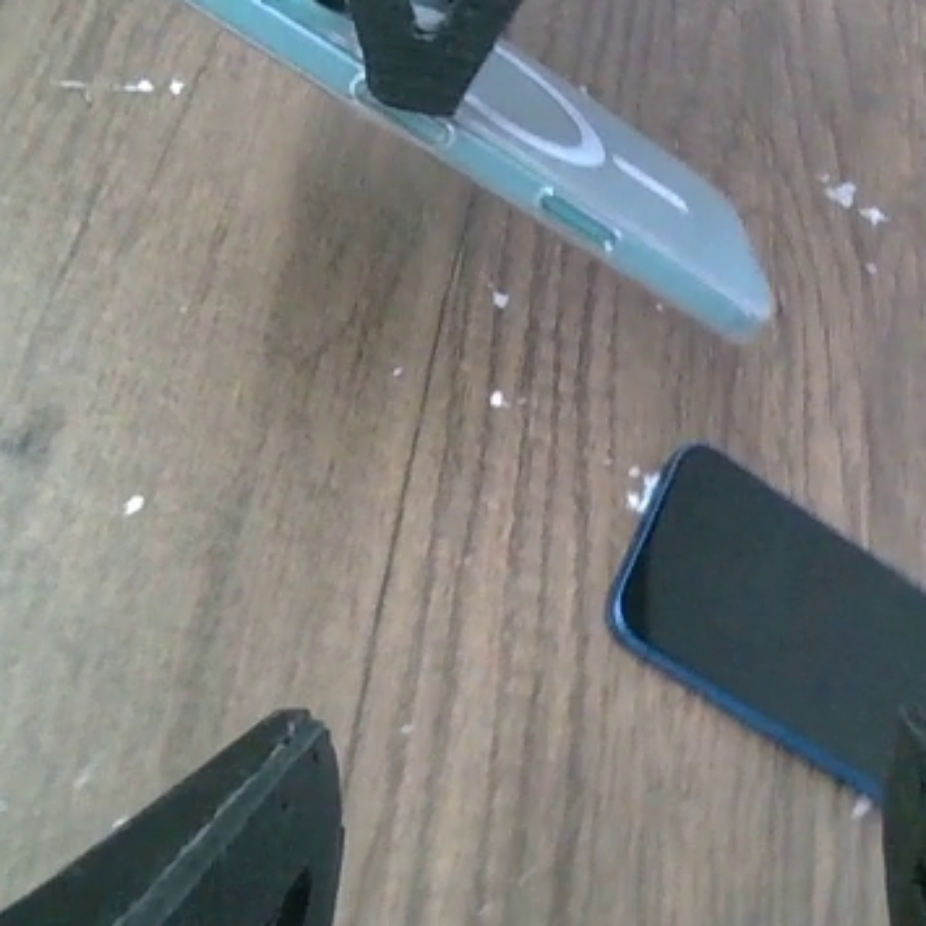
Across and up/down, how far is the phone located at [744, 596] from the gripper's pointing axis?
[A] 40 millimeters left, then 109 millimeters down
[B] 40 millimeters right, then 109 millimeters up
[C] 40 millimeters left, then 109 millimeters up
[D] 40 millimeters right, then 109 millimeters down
[D]
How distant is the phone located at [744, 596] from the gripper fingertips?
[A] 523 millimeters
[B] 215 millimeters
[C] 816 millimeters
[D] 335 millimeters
[B]
